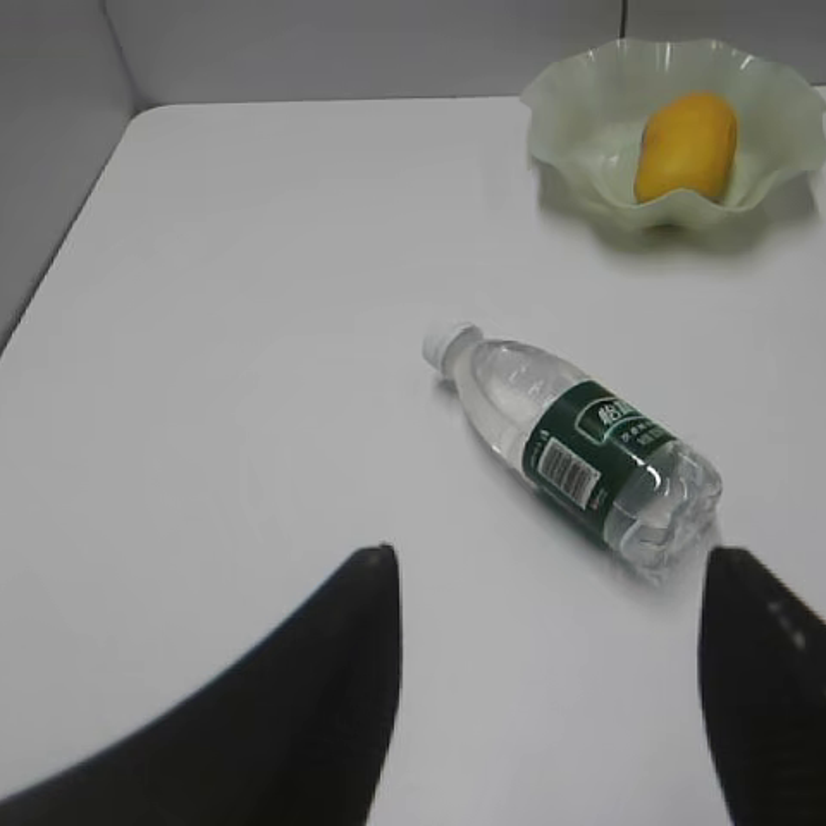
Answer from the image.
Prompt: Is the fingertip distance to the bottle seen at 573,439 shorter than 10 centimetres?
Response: No

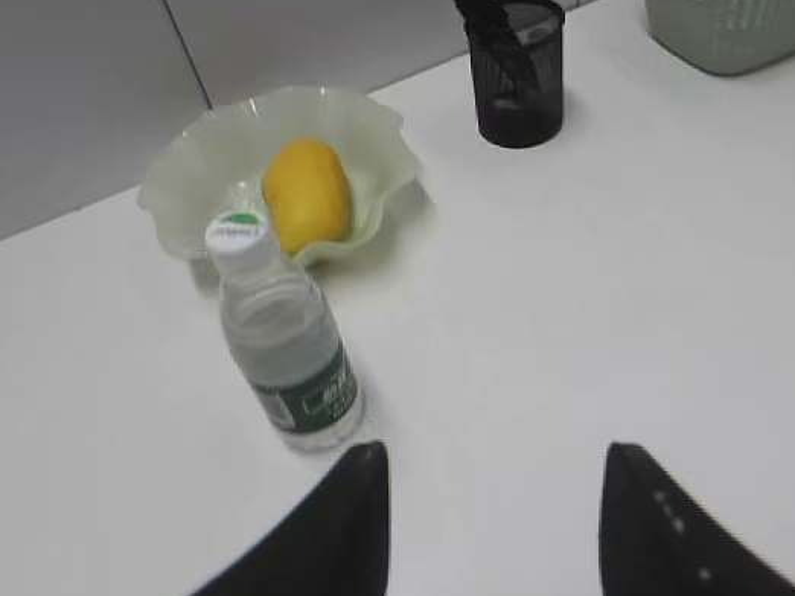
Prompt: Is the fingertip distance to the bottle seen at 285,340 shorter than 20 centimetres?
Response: No

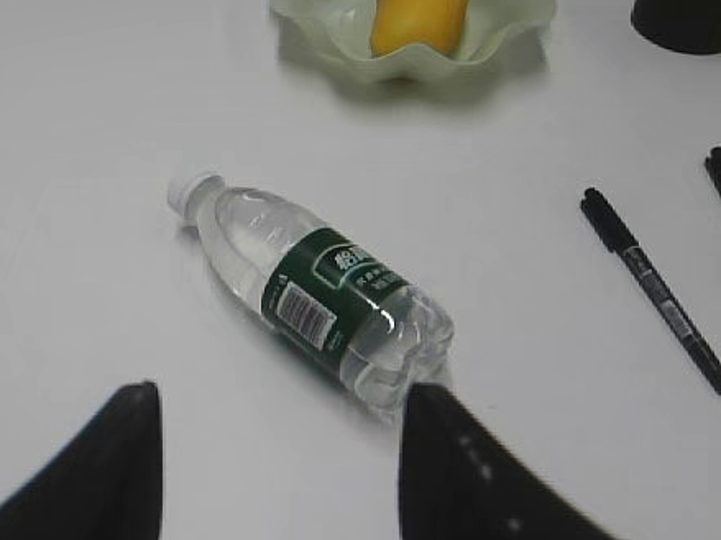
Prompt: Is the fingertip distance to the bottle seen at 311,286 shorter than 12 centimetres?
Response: No

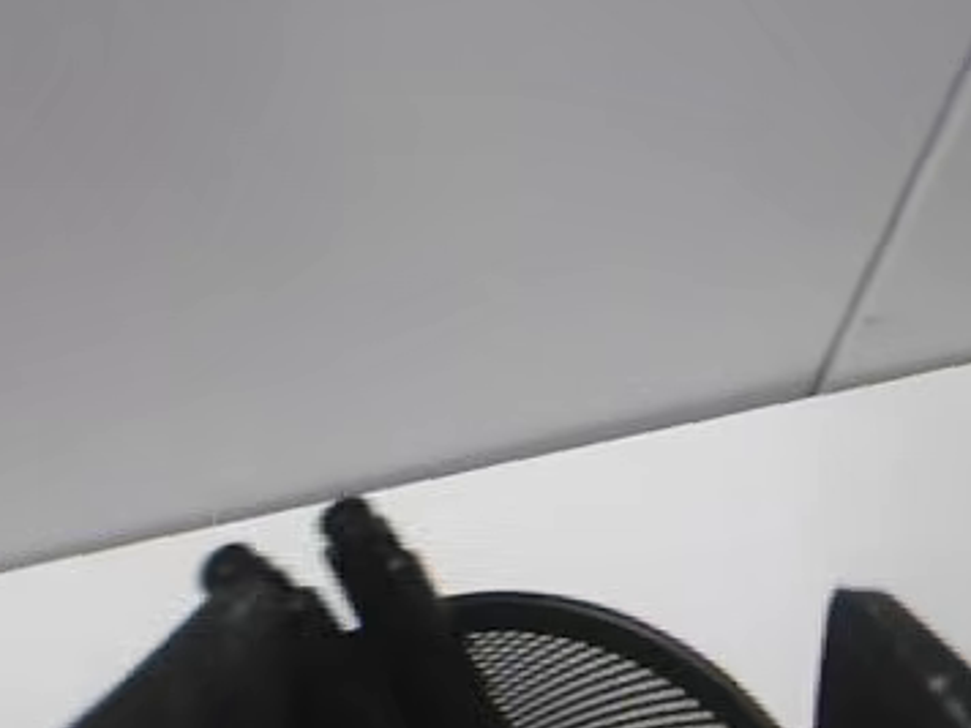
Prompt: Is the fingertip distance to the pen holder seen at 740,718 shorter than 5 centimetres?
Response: No

